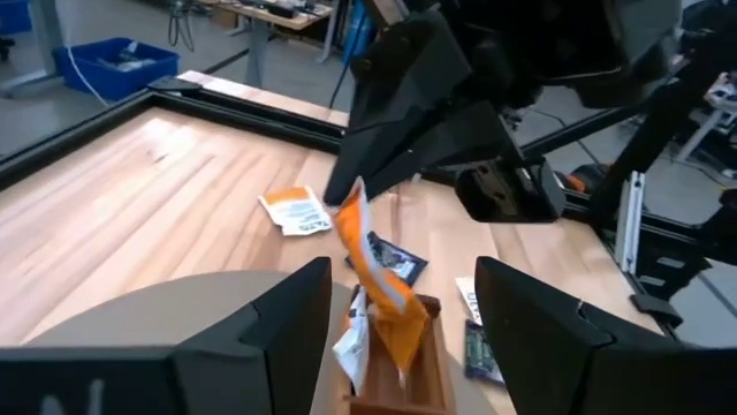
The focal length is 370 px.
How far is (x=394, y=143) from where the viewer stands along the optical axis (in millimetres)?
145

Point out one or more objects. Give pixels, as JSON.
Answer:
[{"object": "sachet", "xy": [374, 283]}]

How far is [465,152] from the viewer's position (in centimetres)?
16.4

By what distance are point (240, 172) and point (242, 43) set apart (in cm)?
343.3

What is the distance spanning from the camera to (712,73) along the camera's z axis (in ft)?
1.549

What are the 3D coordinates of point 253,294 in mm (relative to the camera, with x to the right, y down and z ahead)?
(-104, 74, 328)

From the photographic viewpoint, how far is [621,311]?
17.68 inches

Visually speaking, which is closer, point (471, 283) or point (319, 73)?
point (471, 283)

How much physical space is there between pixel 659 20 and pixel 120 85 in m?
2.611

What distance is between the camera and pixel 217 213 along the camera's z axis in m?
0.402

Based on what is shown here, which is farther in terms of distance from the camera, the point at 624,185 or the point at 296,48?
the point at 296,48

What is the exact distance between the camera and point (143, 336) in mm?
271

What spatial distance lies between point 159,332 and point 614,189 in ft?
2.060

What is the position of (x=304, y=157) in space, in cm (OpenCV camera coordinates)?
(-9.9, -7.9, 54.9)

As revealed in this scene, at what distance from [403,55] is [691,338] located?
7.845 ft

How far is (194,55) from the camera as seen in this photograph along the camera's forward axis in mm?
2892

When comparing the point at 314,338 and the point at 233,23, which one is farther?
the point at 233,23

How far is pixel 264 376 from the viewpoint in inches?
2.27
